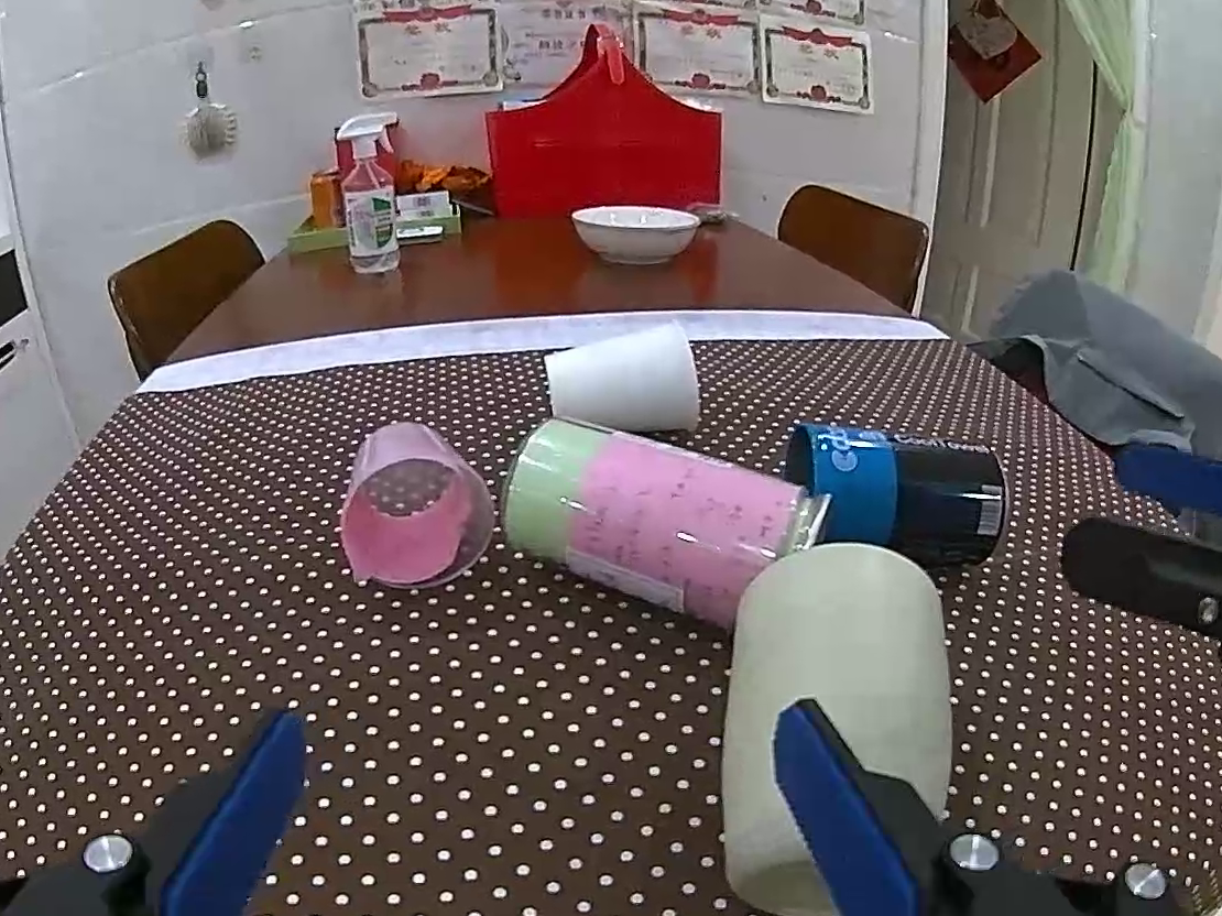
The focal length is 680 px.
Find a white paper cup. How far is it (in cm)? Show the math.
Pixel: (631, 383)
Opposite edges: (549, 394), (695, 374)
Apparent size = √((695 - 549)² + (394 - 374)²) = 147 px
True size ≈ 9.0 cm
Distance = focal length × true size / apparent size = 680 × 9.0 / 147 = 41.6 cm
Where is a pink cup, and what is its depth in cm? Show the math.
Pixel: (417, 518)
Opposite edges: (346, 499), (494, 513)
Apparent size = √((494 - 346)² + (513 - 499)²) = 149 px
True size ≈ 6.8 cm
Distance = focal length × true size / apparent size = 680 × 6.8 / 149 = 31.0 cm
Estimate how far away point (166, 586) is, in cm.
32.7
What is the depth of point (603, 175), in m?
1.086
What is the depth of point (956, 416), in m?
0.464
